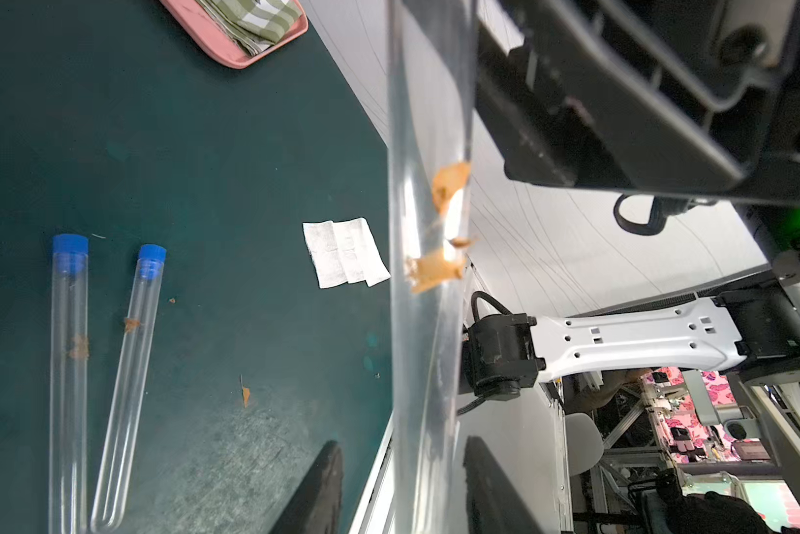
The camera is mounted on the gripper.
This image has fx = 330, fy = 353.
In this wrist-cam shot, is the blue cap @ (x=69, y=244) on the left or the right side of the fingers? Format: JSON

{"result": "left"}

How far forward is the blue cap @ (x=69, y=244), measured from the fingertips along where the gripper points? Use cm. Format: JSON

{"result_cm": 12.0}

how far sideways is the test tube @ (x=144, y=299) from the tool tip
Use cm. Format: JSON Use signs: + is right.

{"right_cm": -17.5}

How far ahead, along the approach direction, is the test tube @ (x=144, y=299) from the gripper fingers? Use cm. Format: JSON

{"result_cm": 13.0}

